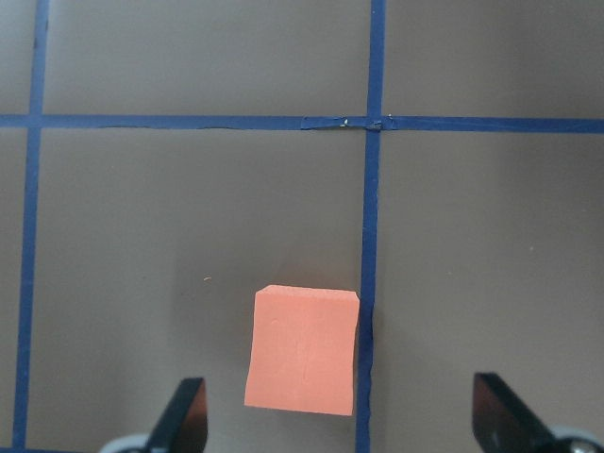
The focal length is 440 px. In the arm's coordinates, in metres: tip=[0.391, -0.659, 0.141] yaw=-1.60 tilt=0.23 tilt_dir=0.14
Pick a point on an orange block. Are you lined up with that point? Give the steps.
Orange block: at (305, 326)
Going straight down, the gripper lands at: (333, 351)
Error right in the image ~ -0.015 m
Error up in the image ~ 0.014 m
Image right, in the arm's axes = (cos(yaw), sin(yaw)) = (cos(-1.60), sin(-1.60)) = (-0.029, -1.000)
Image up, in the arm's axes = (-sin(yaw), cos(yaw)) = (1.000, -0.029)
Move = error right * image right + error up * image up = -0.015 * (-0.029, -1.000) + 0.014 * (1.000, -0.029) = (0.014, 0.015) m
Goal = tip + move = (0.391, -0.659) + (0.014, 0.015) = (0.405, -0.644) m
Distance to move = sqrt(0.014**2 + 0.015**2) = 0.021 m
Lined up (within 0.02 m)? 0.021 >= 0.02, so no
